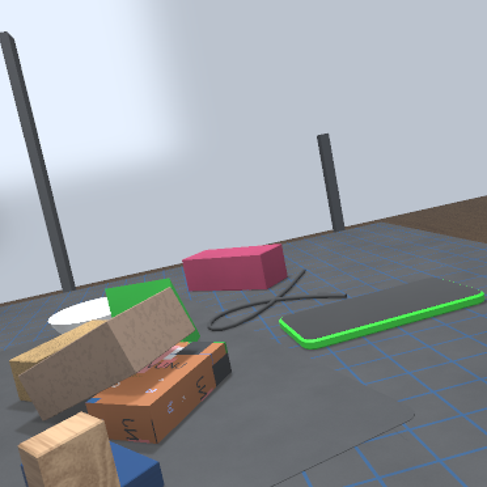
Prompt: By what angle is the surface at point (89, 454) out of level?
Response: About 90 degrees.

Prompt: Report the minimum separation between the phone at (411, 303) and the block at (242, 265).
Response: About 13.2cm.

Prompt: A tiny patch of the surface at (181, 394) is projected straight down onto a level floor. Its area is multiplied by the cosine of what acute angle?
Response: About 90 degrees.

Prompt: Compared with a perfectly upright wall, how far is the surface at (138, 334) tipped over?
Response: About 22 degrees.

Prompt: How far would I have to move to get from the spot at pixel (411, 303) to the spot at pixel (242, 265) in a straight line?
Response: About 22.9cm.

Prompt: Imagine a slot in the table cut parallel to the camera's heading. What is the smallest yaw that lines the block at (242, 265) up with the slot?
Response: About 54 degrees.

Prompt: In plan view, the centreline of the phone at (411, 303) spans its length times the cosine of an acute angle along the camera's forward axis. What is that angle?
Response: About 78 degrees.

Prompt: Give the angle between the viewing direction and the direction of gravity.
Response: About 81 degrees.

